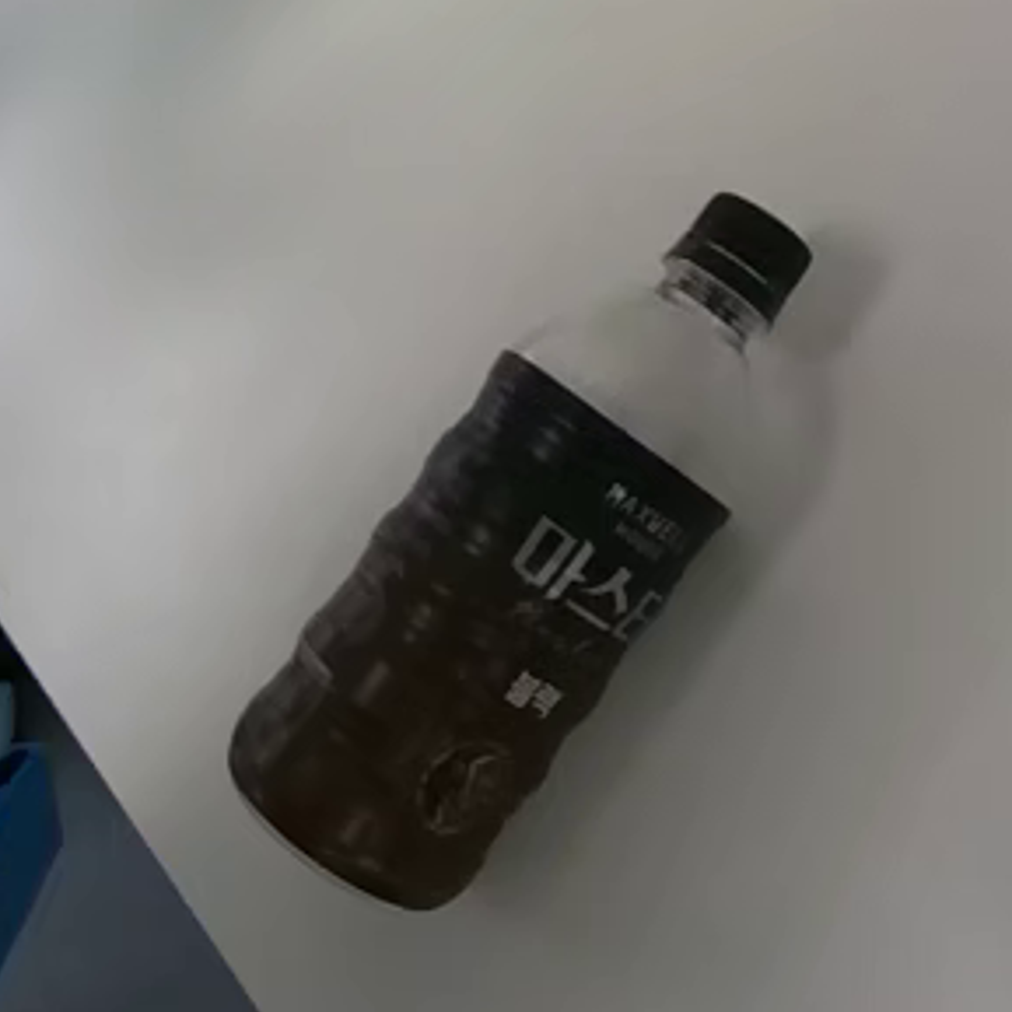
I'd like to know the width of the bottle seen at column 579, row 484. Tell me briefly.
The real width of the bottle seen at column 579, row 484 is roughly 0.064 metres.
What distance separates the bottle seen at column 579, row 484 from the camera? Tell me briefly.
In camera coordinates, the bottle seen at column 579, row 484 has a depth of 0.307 metres.
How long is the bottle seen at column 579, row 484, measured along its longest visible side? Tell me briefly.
Taking its longest dimension, the bottle seen at column 579, row 484 measures about 0.182 metres.
